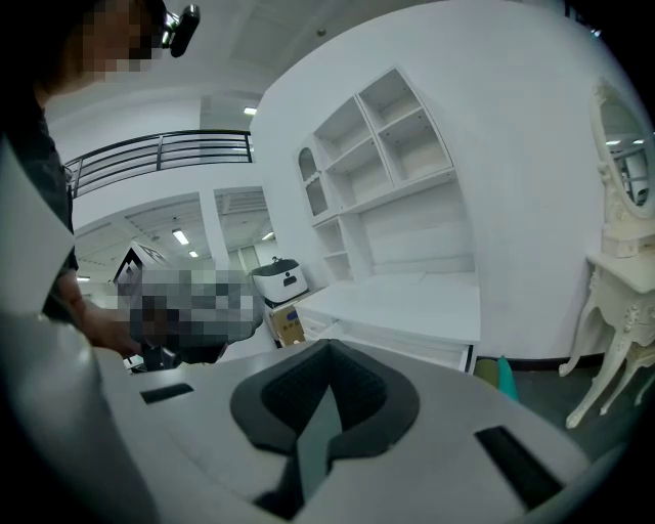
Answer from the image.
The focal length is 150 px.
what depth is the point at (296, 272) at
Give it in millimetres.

approx. 1720 mm

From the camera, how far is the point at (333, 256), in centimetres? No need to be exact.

approx. 117 cm

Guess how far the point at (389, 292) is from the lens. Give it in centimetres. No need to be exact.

approx. 80 cm

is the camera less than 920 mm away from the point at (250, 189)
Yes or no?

no

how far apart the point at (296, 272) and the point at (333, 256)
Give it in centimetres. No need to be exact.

approx. 70 cm

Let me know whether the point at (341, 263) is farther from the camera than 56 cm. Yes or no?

yes

